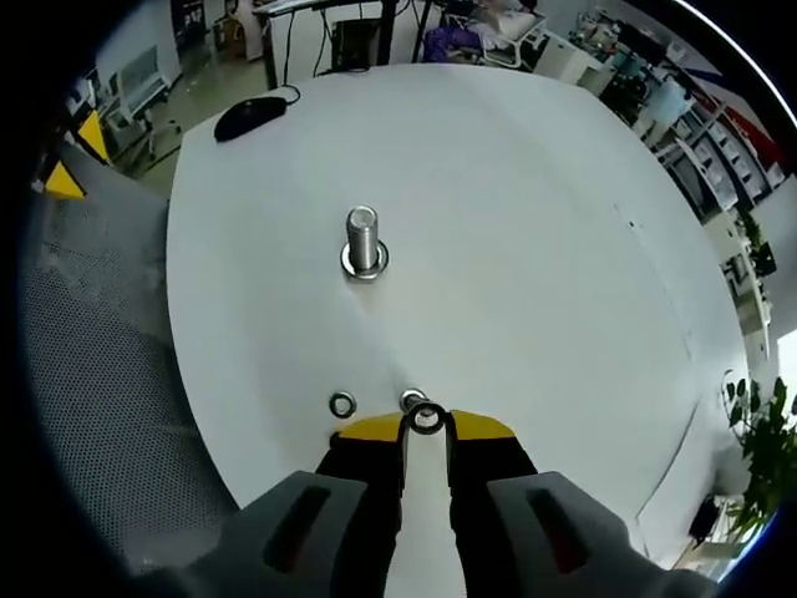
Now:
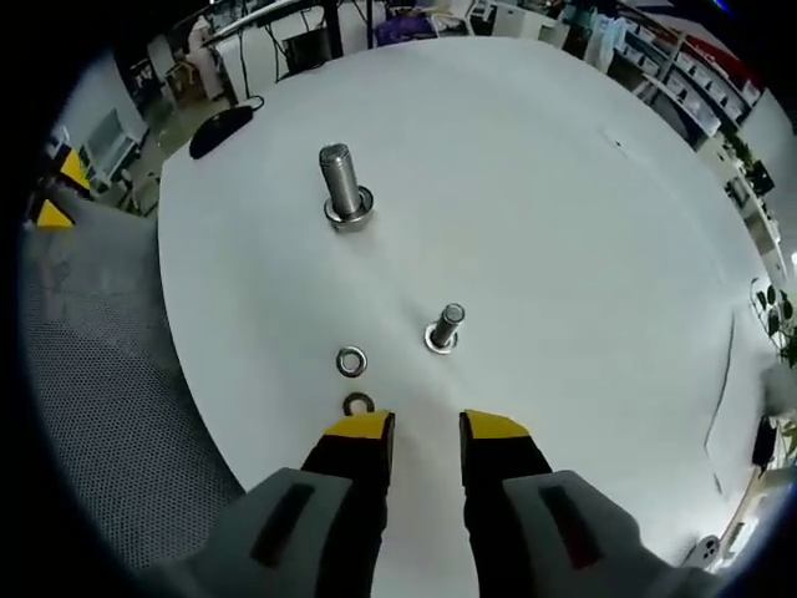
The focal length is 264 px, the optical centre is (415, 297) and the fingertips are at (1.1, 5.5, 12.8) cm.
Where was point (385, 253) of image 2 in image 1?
[387, 312]
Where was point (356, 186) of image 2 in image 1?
[375, 244]
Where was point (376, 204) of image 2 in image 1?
[390, 259]
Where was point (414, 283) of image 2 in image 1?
[408, 347]
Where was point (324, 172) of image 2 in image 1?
[349, 234]
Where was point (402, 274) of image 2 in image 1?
[400, 337]
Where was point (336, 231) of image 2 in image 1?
[347, 277]
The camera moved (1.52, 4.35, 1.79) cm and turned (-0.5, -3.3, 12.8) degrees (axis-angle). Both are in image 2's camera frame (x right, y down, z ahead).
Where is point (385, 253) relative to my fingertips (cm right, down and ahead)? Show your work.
Match in image 1: (387, 312)
Lens distortion: small
With the camera's turn undone = (387, 312) rotated by (0.5, 3.3, -12.8) degrees = (406, 314)
Parallax in y = 314 - 253 = 61 px
Pixels from centre = 314 - 297 = 17 px
Depth = (focal length · move down - pixels from centre · move ahead) / parallax = (264 · 4.35 - 17 · 1.79) / 61 = (1148.4 - 30.43) / 61 = 1117.97 / 61 = 18.3 cm
Right of the camera = (x - centre x) · depth / focal length = (385 - 415) · 18.3 / 264 = -2.1 cm
Down from the camera = (y - centre y) · depth / focal length = (253 - 297) · 18.3 / 264 = -3.1 cm
From the fingertips = (right, down, depth) - fingertips = (-2.1, -3.1, 18.3) - (1.1, 5.5, 12.8) = (-3.2, -8.6, 5.5) cm
Between the fingers? no
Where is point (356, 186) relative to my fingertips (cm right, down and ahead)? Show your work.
Match in image 1: (375, 244)
Lens distortion: too large to triangulate
Estimated depth ≈ 16.0 cm
Right of the camera ≈ -3.9 cm
Down from the camera ≈ -7.4 cm
From the fingertips = (right, down, depth) - fingertips = (-3.9, -7.4, 16.0) - (1.1, 5.5, 12.8) = (-5.0, -12.9, 3.2) cm
Between the fingers? no
